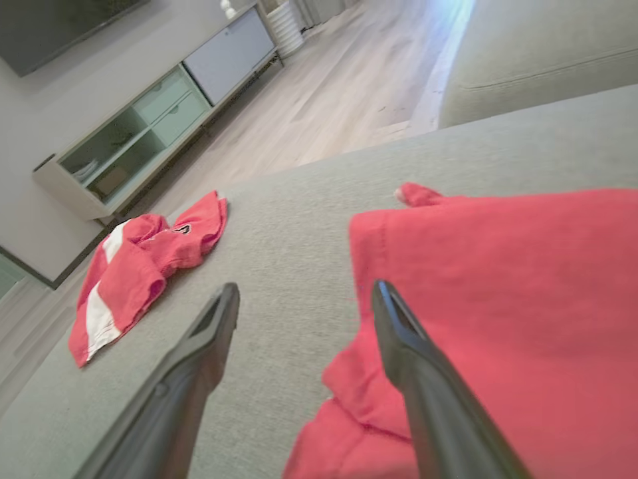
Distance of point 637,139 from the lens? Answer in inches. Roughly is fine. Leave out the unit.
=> 7
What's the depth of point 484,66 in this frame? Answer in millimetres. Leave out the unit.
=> 419
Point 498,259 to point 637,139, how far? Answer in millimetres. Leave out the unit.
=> 145
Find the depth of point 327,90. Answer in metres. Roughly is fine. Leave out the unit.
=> 1.83
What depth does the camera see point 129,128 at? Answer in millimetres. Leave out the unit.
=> 1971
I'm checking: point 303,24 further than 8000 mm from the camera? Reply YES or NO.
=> NO
